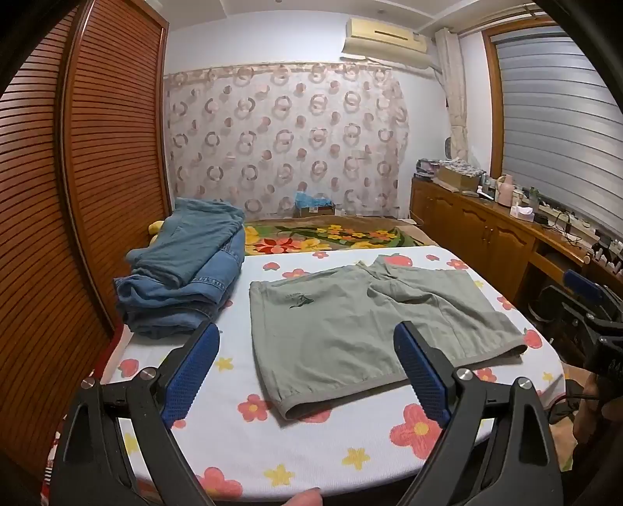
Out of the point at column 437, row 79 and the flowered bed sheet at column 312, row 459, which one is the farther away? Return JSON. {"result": "point at column 437, row 79"}
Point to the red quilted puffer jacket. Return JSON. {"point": null}
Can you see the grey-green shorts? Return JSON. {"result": true}
